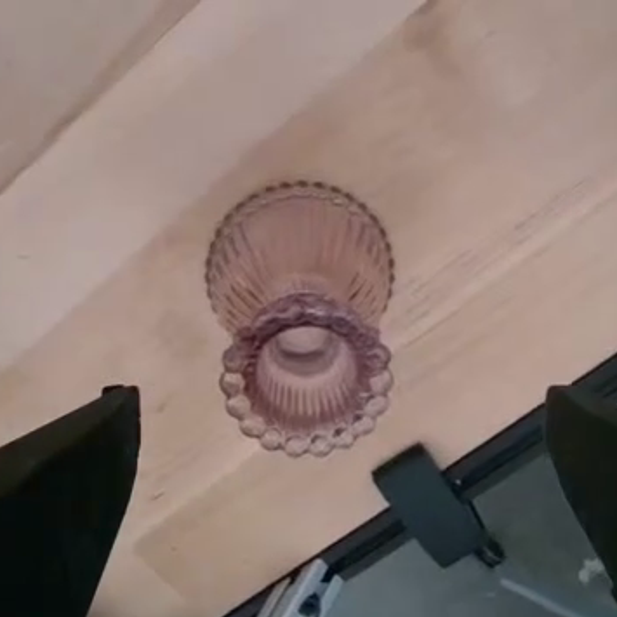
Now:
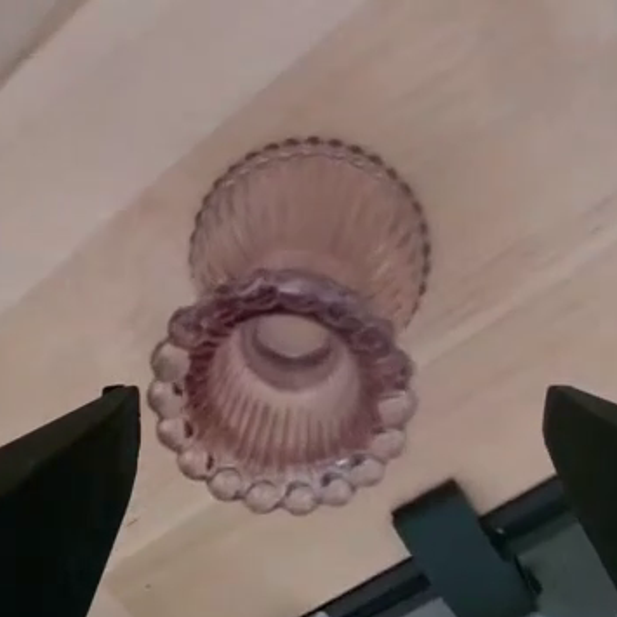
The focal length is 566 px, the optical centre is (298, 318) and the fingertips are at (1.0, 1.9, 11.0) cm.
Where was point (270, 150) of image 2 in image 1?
[268, 192]
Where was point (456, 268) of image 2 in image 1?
[414, 277]
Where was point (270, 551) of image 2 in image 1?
[275, 510]
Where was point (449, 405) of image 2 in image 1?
[417, 379]
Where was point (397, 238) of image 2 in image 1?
[370, 258]
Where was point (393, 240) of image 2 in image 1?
[368, 259]
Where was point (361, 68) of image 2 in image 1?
[337, 127]
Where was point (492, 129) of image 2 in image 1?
[438, 170]
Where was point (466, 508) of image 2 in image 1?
[431, 465]
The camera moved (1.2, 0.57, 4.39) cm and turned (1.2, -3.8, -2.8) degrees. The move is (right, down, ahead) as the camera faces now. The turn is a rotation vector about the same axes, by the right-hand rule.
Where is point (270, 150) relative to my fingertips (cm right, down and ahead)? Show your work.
Same point in image 1: (268, 192)
Lens distortion: small
With the camera's turn undone = (268, 192) rotated by (-1.2, 3.8, 2.8) degrees = (311, 204)
Disparity in y = 204 - 150 = 54 px
Pixels from centre = 204 - 318 = -114 px
Depth = (focal length * move down - pixels from centre * move ahead) / disparity = (566 * 0.57 - (-114) * 4.39) / 54 = (322.62 - (-500.46)) / 54 = 823.08 / 54 = 15.2 cm
Right of the camera = (x - centre x) * depth / focal length = (270 - 298) * 15.2 / 566 = -0.8 cm
Down from the camera = (y - centre y) * depth / focal length = (150 - 318) * 15.2 / 566 = -4.5 cm
From the fingertips = (right, down, depth) - fingertips = (-0.8, -4.5, 15.2) - (1.0, 1.9, 11.0) = (-1.8, -6.4, 4.2) cm
Is that point where the fingertips would close? no
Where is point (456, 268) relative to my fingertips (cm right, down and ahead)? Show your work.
Same point in image 1: (414, 277)
Lens distortion: small
With the camera's turn undone = (414, 277) rotated by (-1.2, 3.8, 2.8) degrees = (455, 295)
Disparity in y = 295 - 268 = 27 px
Pixels from centre = 295 - 318 = -23 px
Depth = (focal length * move down - pixels from centre * move ahead) / disparity = (566 * 0.57 - (-23) * 4.39) / 27 = (322.62 - (-100.97)) / 27 = 423.59 / 27 = 15.7 cm
Right of the camera = (x - centre x) * depth / focal length = (456 - 298) * 15.7 / 566 = 4.4 cm
Down from the camera = (y - centre y) * depth / focal length = (268 - 318) * 15.7 / 566 = -1.4 cm
From the fingertips = (right, down, depth) - fingertips = (4.4, -1.4, 15.7) - (1.0, 1.9, 11.0) = (3.4, -3.3, 4.7) cm
Is that point where the fingertips would close? no
